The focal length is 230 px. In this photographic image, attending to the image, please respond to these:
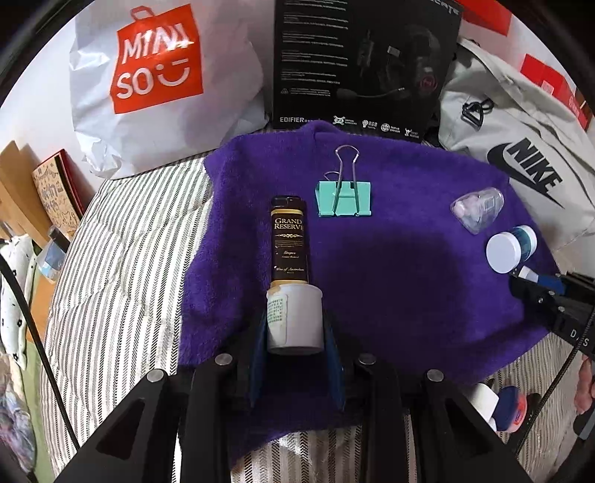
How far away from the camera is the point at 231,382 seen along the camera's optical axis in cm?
6.9

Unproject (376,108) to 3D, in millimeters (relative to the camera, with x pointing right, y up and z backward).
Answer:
(99, 179, -217)

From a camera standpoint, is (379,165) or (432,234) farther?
(379,165)

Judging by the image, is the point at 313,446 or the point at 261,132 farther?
the point at 261,132

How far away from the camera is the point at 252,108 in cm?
21.0

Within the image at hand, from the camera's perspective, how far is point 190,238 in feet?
0.531

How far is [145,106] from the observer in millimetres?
127

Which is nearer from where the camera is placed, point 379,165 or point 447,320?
point 447,320

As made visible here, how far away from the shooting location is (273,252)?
5.58 inches

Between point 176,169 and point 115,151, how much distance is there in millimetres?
77

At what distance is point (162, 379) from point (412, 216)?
200mm

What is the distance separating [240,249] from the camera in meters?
0.129

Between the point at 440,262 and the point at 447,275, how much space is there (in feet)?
0.038

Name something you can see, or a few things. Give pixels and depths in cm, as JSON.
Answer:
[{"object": "purple towel", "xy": [391, 282], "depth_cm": 14.2}, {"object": "dark tube", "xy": [290, 245], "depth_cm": 14.3}]

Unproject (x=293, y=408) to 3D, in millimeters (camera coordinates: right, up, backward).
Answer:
(-1, -79, -102)

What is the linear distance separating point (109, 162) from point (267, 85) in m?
0.197

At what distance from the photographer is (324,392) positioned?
0.107 m

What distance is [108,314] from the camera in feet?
0.409
